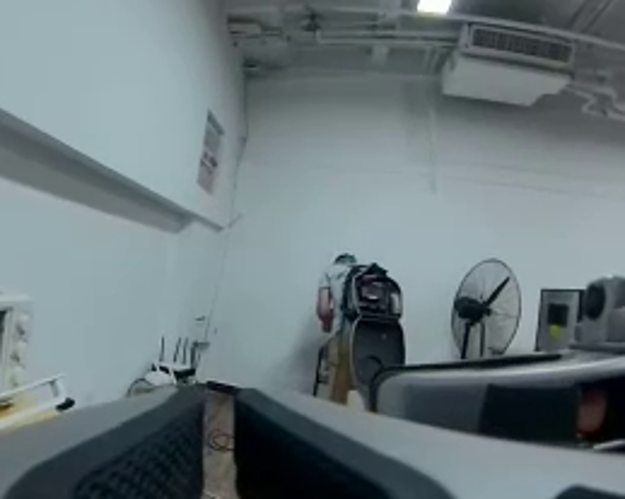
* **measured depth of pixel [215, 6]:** 2.28 m
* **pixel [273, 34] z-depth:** 2.73 m
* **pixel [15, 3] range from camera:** 0.67 m
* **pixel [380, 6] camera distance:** 2.55 m
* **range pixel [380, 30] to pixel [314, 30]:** 0.74 m
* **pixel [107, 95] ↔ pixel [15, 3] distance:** 0.56 m
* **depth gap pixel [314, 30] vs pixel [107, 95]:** 1.22 m
